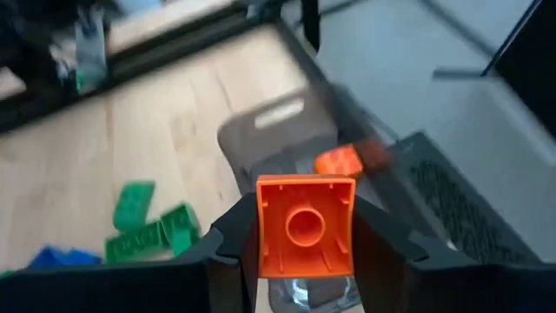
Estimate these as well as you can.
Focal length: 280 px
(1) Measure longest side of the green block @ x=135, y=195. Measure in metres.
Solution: Approximately 0.060m.
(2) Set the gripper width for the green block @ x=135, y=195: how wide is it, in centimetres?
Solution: Approximately 3.8cm.
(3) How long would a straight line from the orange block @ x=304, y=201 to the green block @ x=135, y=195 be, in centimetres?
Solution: Approximately 30.6cm.
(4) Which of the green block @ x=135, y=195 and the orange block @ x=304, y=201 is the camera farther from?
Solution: The green block.
